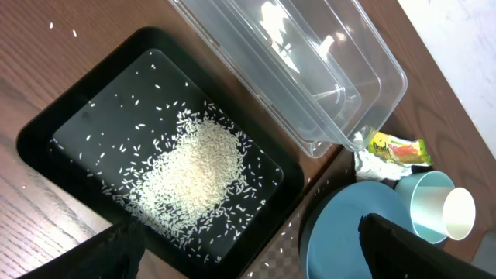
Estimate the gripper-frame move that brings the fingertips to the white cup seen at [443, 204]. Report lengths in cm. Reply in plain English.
Using the gripper's own axes, the move from the fingertips to the white cup seen at [443, 204] is 28 cm to the right, 17 cm down and 21 cm forward.
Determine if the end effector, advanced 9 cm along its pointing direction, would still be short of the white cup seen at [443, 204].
yes
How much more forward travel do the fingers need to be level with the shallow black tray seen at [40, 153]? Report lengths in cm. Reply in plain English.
The shallow black tray seen at [40, 153] lies ahead of the gripper tips, along the gripper axis, by 15 cm.
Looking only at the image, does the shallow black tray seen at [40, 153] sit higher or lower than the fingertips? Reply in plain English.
The shallow black tray seen at [40, 153] is higher in the image.
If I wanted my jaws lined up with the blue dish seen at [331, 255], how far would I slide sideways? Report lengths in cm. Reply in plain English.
The side-to-side move that centers the gripper on the blue dish seen at [331, 255] is 13 cm to the right.
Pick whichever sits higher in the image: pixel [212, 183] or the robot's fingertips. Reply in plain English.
Pixel [212, 183] is higher in the image.
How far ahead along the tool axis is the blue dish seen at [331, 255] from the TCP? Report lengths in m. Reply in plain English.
The forward offset of the blue dish seen at [331, 255] from the gripper's fingertips along the gripper's axis is 0.20 m.
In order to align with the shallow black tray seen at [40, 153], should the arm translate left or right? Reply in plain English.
Relative to the gripper, the shallow black tray seen at [40, 153] is on the left.
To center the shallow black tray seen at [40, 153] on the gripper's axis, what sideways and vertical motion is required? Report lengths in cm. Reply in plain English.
To center the shallow black tray seen at [40, 153] on the tool axis, the gripper moves 22 cm to the left and 5 cm down.
